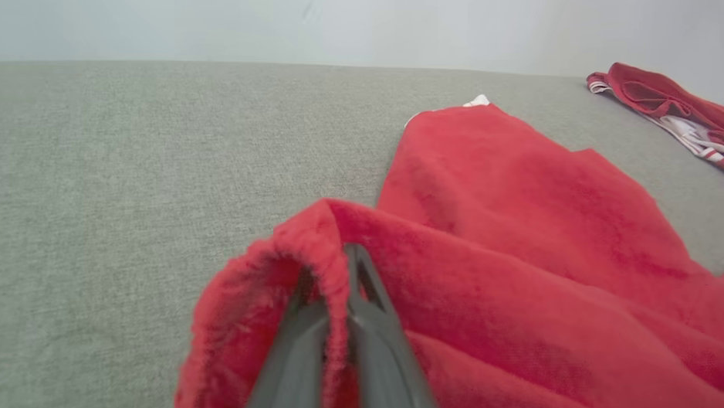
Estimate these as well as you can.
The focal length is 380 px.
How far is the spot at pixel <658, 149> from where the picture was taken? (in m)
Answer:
0.351m
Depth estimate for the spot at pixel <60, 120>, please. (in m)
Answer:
0.187m
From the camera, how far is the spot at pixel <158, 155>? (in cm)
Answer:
17.9cm
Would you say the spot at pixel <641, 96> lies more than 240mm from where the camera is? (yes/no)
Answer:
yes
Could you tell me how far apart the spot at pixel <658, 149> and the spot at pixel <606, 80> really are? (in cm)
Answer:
14.6cm
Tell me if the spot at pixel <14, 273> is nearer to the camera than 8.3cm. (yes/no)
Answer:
no
